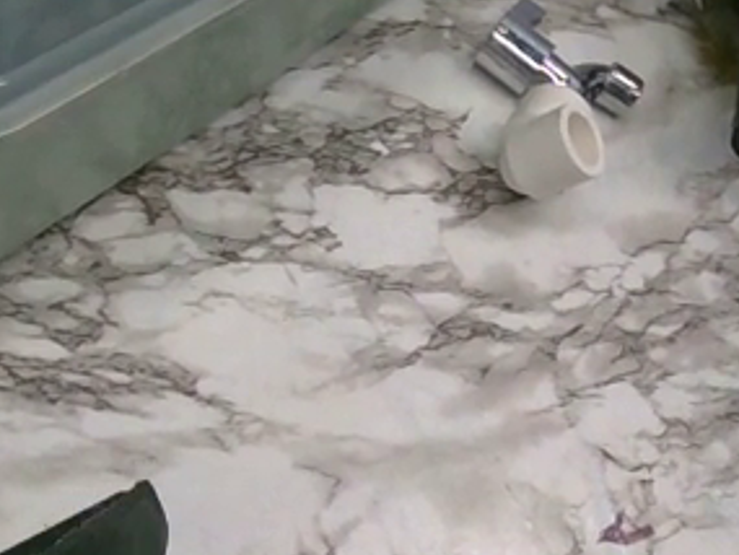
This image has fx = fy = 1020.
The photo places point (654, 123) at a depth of 538 mm.
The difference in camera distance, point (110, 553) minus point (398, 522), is -244 mm.
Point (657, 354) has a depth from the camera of 459 mm.
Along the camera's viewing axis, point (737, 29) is 535 mm out.
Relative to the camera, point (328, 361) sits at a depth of 400 mm.
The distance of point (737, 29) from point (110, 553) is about 493 mm.
